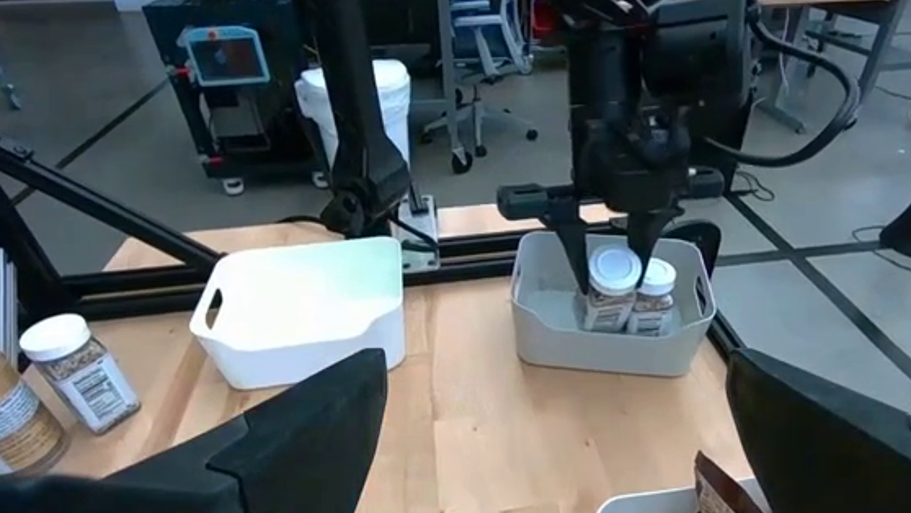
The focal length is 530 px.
Reading the photo right to left like a line of Arabic text, do you come to the white-lidded spice jar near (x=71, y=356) before or after the photo's centre?
Answer:
After
If the photo were flipped horizontally, which side would the white-lidded spice jar be on, right or left?
Answer:
Right
